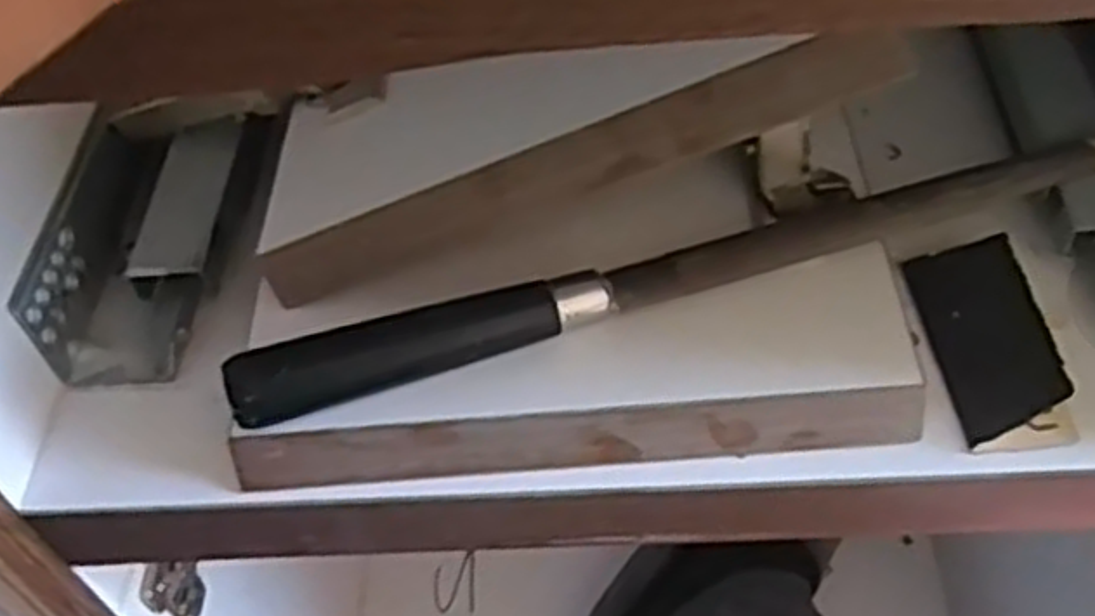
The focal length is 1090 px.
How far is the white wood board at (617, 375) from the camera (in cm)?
37.3
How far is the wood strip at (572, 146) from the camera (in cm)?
34.9
